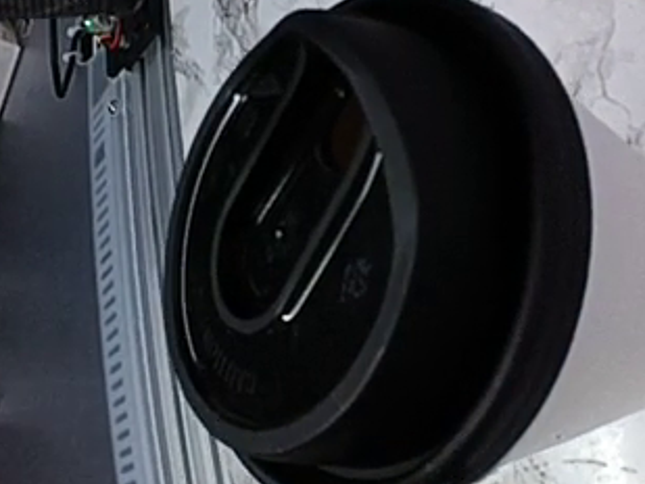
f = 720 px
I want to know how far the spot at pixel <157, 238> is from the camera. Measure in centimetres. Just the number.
41.5
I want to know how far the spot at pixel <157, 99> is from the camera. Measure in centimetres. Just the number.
44.5
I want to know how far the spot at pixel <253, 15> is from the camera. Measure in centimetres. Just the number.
37.0
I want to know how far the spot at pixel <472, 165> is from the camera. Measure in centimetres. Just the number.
8.8
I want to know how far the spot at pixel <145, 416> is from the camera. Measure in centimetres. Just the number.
39.9
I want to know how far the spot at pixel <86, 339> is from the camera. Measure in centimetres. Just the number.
47.8
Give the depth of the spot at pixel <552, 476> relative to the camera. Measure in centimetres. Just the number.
20.4
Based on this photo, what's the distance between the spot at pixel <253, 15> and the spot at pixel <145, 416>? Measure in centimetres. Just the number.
23.2
